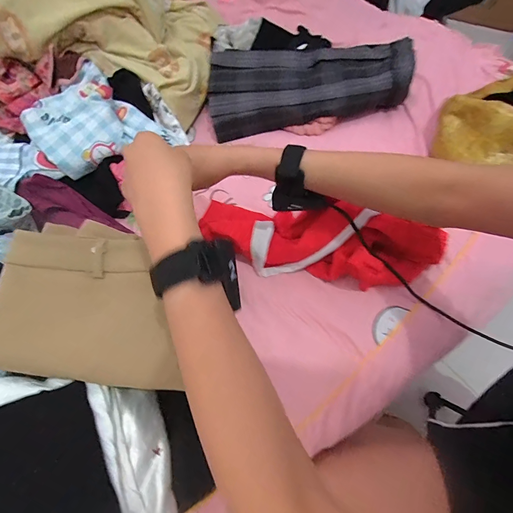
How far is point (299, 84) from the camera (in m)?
0.58
